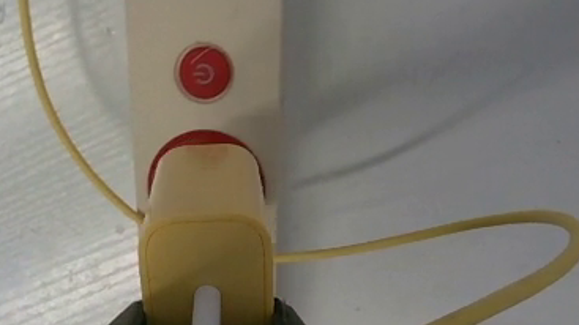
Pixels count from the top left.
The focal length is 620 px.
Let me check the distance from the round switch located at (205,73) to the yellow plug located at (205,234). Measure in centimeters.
Somewhere around 7.3 centimetres.

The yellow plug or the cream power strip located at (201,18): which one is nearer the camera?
Pretty sure it's the yellow plug.

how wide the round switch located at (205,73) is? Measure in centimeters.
1.6 centimetres

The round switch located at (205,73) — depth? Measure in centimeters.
About 18.2 centimetres.

